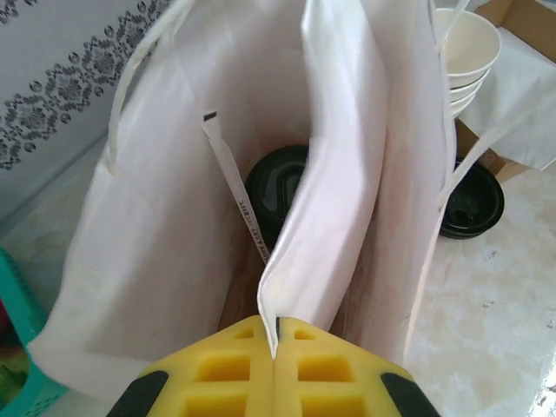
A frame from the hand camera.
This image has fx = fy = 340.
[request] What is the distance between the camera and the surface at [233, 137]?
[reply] 24.1 cm
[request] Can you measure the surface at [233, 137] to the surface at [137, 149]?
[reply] 8.9 cm
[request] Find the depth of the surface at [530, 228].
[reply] 36.3 cm
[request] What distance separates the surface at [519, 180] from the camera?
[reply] 39.0 cm
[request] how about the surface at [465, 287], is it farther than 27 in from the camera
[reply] no
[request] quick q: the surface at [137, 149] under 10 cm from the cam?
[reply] no
